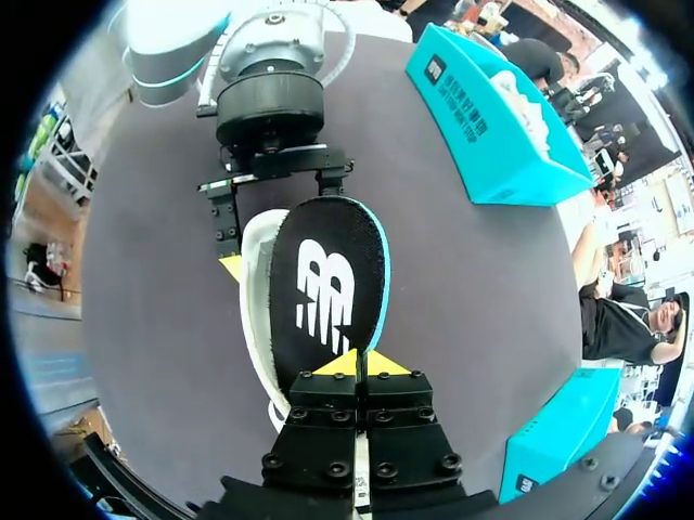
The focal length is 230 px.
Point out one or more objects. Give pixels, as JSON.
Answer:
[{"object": "dark insole", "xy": [326, 294]}]

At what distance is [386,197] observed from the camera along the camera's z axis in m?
0.277

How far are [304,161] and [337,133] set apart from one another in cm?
16.3

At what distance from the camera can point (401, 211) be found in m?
0.278

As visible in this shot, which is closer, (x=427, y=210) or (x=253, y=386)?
(x=253, y=386)

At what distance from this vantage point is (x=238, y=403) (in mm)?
186

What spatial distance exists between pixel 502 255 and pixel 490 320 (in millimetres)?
105

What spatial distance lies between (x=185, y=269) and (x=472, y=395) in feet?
1.293

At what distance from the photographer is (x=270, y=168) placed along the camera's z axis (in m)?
0.151

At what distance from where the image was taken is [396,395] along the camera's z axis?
0.244ft

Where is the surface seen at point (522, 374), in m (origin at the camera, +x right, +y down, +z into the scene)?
(0.265, 0.179, 0.280)

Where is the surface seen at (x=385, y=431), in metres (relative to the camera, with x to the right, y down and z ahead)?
(0.007, 0.055, 0.061)

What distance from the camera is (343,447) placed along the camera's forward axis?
0.174ft

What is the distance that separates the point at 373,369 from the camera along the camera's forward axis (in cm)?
9.4

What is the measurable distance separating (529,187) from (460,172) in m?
0.116

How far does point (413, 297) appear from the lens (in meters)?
0.259

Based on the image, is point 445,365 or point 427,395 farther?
point 445,365

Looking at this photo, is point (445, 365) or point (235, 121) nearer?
point (235, 121)
